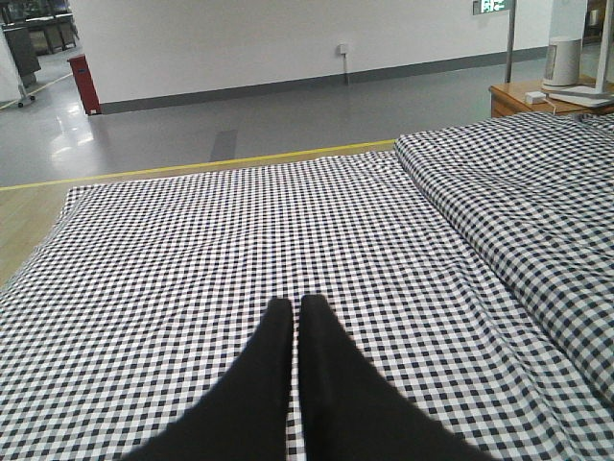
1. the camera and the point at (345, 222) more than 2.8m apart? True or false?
false
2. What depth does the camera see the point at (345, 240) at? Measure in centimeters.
approximately 104.2cm
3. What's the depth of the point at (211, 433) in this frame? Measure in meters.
approximately 0.074m
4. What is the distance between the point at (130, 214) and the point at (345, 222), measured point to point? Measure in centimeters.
approximately 61.4cm
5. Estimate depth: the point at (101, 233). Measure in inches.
approximately 48.9in
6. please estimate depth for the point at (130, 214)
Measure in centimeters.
approximately 132.4cm
